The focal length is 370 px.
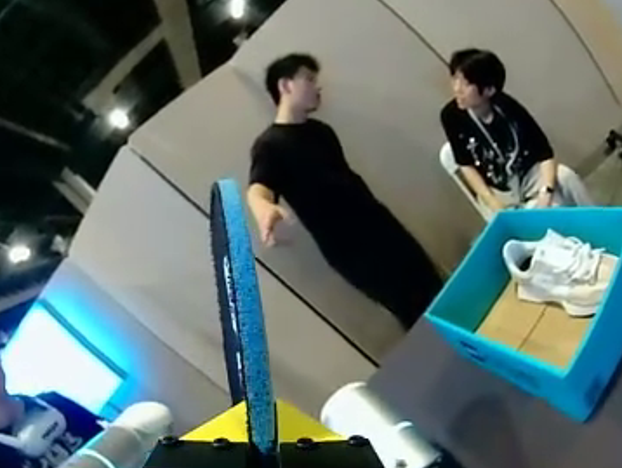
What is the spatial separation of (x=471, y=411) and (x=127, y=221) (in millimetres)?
1592

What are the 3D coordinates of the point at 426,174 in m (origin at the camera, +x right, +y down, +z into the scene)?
(0.630, -0.326, 1.909)

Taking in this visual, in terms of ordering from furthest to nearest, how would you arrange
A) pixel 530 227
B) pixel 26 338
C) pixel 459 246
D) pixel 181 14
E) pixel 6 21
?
pixel 181 14 → pixel 6 21 → pixel 459 246 → pixel 26 338 → pixel 530 227

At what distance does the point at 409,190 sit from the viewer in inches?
76.16

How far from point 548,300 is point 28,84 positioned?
4979mm

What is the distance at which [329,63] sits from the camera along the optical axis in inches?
69.64

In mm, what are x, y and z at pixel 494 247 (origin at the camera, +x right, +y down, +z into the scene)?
(406, 22, 738)

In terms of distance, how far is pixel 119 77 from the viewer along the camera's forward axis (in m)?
4.206

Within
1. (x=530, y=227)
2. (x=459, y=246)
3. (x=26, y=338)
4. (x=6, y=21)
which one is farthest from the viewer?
(x=6, y=21)

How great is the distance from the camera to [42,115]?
3.684m

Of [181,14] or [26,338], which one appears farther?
[181,14]

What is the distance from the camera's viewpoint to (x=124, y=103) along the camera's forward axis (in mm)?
4550

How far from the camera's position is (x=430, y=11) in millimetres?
1636

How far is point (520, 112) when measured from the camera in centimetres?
132.5

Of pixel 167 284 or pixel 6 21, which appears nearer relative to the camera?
pixel 167 284

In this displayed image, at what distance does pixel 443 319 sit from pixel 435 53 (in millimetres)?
1583

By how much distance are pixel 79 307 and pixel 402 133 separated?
1.991m

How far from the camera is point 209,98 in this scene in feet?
5.449

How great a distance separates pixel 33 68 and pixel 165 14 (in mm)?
1831

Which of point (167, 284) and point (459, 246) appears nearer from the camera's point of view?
point (167, 284)

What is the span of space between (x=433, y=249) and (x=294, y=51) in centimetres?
131.3

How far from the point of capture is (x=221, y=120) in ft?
5.447

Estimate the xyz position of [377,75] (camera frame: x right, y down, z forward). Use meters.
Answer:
(0.366, -0.830, 1.781)
